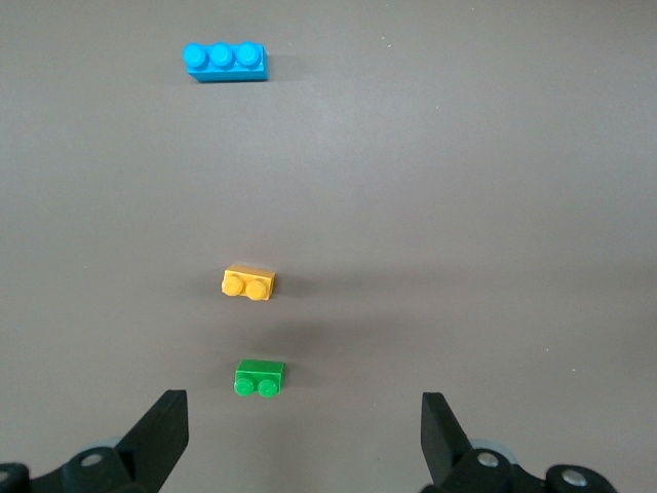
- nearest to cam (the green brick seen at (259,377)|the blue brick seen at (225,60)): blue brick
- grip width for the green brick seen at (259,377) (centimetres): 6.7
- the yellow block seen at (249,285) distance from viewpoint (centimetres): 51.2
